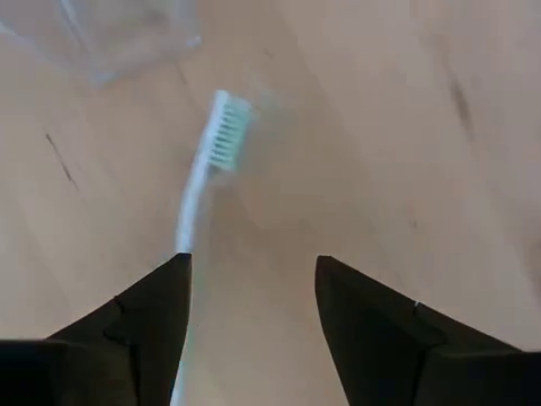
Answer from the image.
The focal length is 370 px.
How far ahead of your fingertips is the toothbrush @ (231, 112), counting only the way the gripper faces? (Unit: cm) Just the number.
5.9
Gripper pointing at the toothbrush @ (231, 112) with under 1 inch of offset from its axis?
no
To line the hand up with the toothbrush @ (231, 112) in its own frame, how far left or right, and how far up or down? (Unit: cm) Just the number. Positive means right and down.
(-0.5, -4.0)
